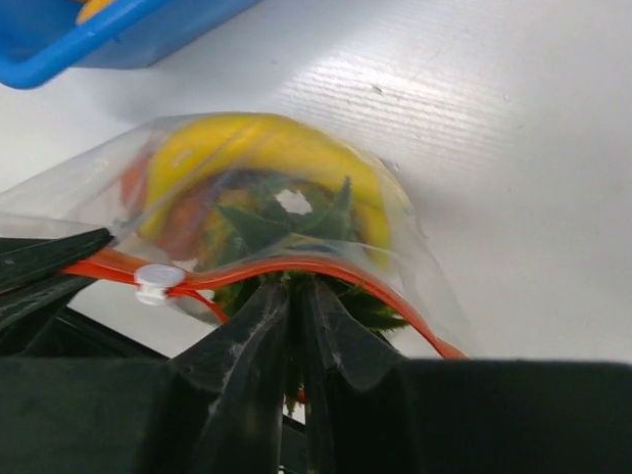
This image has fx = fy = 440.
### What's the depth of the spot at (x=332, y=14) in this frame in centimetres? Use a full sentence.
The estimated depth of the spot at (x=332, y=14) from the camera is 34.7 centimeters.

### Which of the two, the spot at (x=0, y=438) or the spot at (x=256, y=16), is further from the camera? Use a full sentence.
Depth comparison of the spot at (x=0, y=438) and the spot at (x=256, y=16): the farther is the spot at (x=256, y=16).

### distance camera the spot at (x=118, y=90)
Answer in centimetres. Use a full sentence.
The estimated depth of the spot at (x=118, y=90) from the camera is 41.1 centimeters.

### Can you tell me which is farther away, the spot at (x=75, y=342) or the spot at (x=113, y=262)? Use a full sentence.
Of the spot at (x=75, y=342) and the spot at (x=113, y=262), the more distant from the viewpoint is the spot at (x=75, y=342).

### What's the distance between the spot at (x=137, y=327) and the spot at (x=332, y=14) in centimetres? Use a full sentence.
The estimated distance from the spot at (x=332, y=14) to the spot at (x=137, y=327) is 34.8 centimeters.

